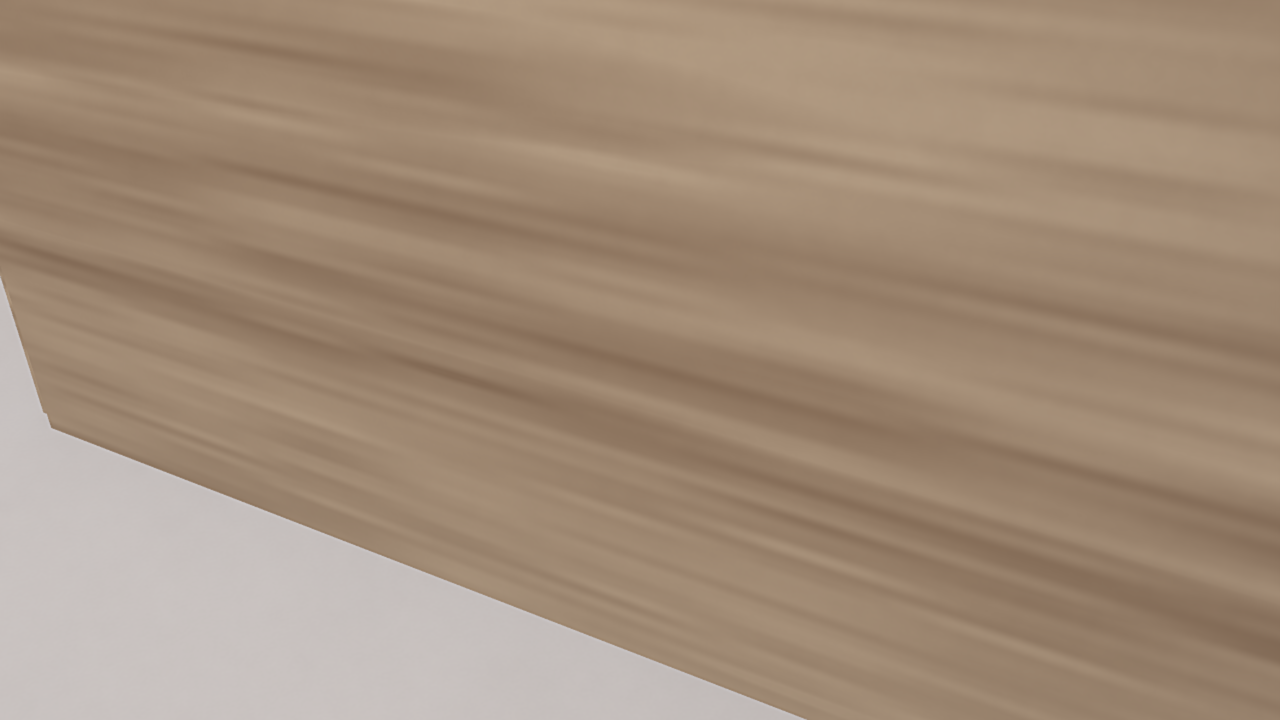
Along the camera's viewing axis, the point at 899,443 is 6.1 inches out.
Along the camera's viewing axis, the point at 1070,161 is 5.0 inches out.
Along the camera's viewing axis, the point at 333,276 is 7.6 inches out.
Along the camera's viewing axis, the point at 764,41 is 5.4 inches out.
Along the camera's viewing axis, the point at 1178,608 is 5.7 inches out.
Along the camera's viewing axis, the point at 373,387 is 7.9 inches out.
